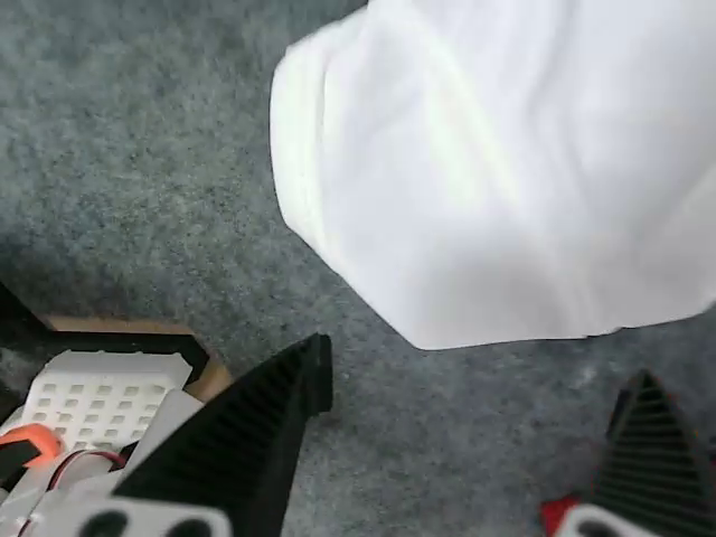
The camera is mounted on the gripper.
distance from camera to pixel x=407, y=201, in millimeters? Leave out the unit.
174
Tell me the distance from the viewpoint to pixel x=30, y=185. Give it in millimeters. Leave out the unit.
177
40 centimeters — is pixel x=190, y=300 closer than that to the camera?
yes
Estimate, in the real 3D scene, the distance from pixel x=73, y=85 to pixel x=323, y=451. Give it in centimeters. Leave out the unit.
17.3
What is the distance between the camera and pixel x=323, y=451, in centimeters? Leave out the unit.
22.9
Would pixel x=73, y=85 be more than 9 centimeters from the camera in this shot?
yes
